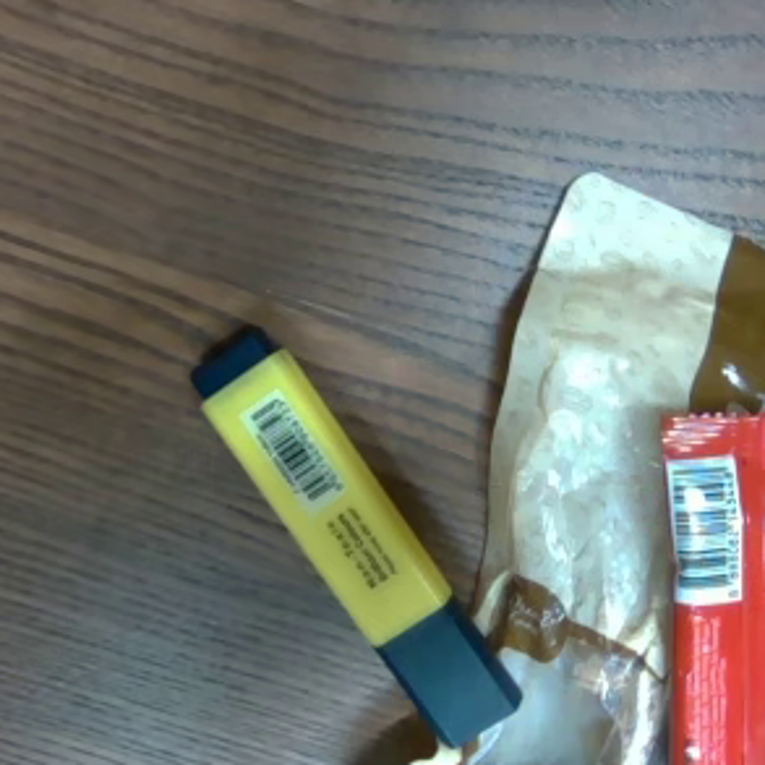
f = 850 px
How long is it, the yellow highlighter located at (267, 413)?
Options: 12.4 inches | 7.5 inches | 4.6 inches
4.6 inches
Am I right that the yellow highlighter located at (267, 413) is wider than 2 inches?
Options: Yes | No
No
